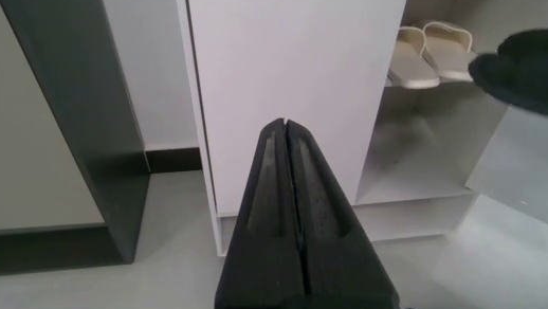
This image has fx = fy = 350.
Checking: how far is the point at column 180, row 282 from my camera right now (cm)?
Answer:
61.8
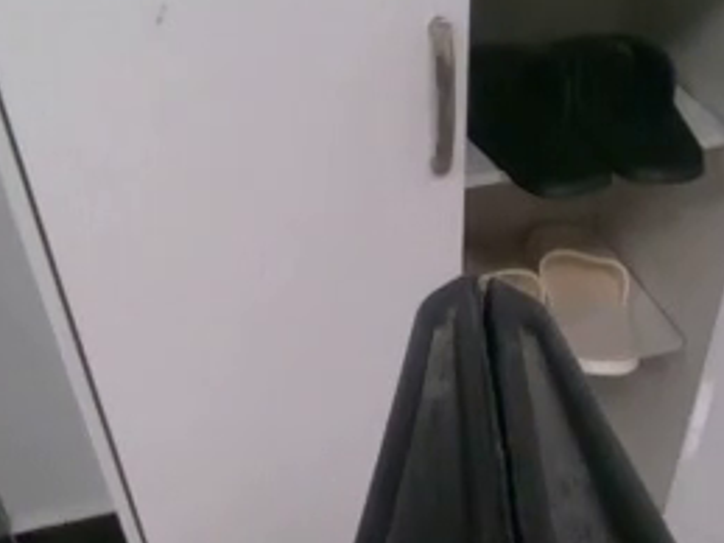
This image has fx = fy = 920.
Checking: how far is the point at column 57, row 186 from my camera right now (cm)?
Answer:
47.2
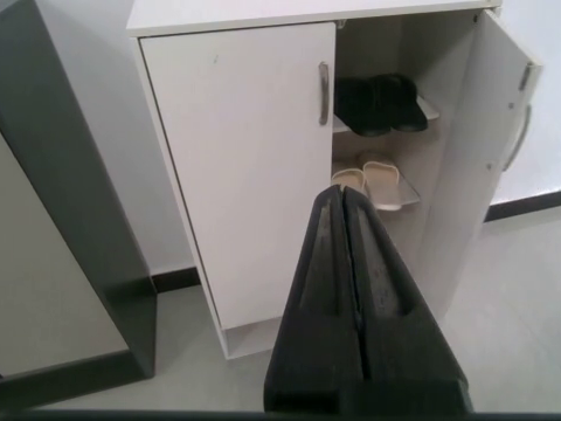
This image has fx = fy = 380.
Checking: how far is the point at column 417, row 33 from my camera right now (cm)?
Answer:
68.2
